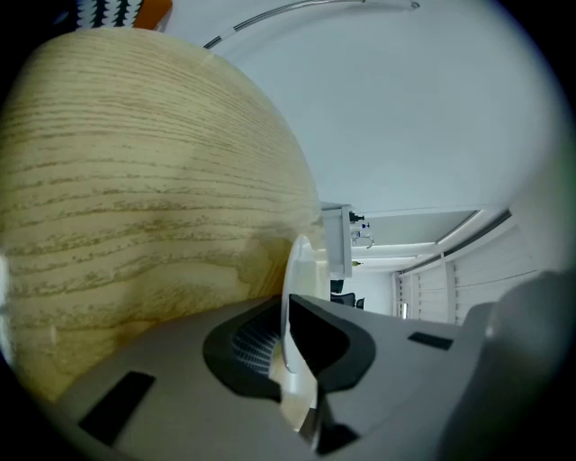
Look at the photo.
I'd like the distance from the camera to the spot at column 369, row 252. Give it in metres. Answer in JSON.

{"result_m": 2.17}

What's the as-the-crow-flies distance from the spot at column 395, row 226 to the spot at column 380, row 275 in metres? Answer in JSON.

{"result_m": 3.39}

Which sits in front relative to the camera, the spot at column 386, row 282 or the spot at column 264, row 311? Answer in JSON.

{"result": "spot at column 264, row 311"}

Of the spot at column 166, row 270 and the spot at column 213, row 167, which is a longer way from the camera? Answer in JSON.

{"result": "spot at column 213, row 167"}

